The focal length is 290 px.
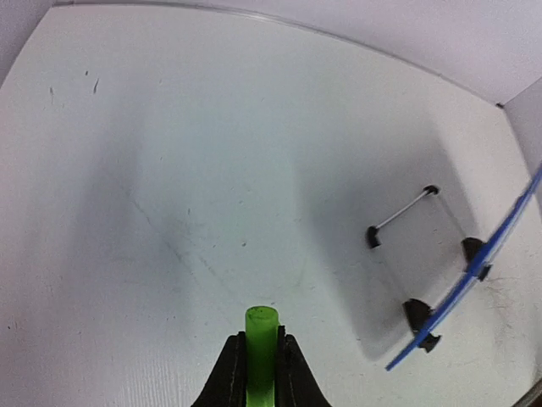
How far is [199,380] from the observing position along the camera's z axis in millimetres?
214

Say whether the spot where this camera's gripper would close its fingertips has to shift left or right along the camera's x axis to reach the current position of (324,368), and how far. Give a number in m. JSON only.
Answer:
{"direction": "right", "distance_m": 0.059}

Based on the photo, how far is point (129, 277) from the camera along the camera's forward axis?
230 millimetres

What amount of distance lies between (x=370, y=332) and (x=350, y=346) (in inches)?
1.12

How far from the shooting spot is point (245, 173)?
0.959ft

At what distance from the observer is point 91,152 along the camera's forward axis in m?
0.257

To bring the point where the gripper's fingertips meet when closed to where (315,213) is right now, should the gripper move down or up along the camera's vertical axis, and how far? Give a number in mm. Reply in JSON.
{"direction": "up", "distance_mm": 36}

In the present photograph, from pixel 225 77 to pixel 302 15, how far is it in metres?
0.214

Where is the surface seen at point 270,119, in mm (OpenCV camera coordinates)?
(8, -91, 323)

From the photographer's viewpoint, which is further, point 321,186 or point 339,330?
point 321,186

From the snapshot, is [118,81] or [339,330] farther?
[118,81]

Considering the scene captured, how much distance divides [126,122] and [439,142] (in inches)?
17.47

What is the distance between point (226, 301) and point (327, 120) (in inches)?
9.47

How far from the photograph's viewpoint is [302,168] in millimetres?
312

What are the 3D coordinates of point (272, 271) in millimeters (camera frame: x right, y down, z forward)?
(8, 69, 265)

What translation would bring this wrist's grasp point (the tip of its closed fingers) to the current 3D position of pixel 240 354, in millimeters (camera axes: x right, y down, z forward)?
(-7, -5, -17)

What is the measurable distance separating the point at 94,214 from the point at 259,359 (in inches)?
8.86

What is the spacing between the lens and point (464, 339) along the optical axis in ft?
0.965

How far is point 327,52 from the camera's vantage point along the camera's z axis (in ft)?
1.295

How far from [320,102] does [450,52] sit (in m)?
0.427

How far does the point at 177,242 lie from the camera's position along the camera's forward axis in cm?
25.1

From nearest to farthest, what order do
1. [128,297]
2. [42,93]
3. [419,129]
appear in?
[128,297]
[42,93]
[419,129]

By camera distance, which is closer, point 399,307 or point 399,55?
point 399,307

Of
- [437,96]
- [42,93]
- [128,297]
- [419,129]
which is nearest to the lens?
[128,297]

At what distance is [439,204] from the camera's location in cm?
35.2

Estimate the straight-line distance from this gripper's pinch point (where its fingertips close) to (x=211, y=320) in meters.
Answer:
0.160

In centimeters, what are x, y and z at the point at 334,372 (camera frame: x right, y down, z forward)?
(7.0, 17.2, 24.4)
